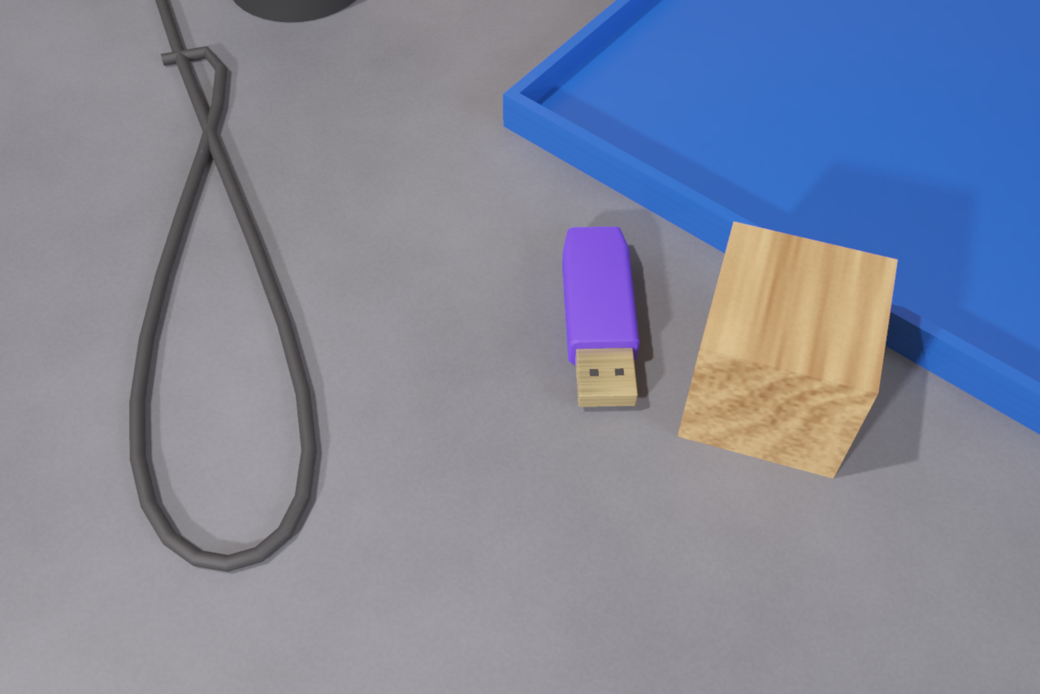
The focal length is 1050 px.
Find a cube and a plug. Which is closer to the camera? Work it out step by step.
Cube: at (790, 349), depth ≈ 19.2 cm
Plug: at (600, 315), depth ≈ 22.5 cm
Compare the depths: 19.2 < 22.5
Answer: cube
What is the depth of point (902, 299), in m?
0.235
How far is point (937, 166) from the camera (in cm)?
25.9
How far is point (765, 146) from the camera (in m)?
0.262
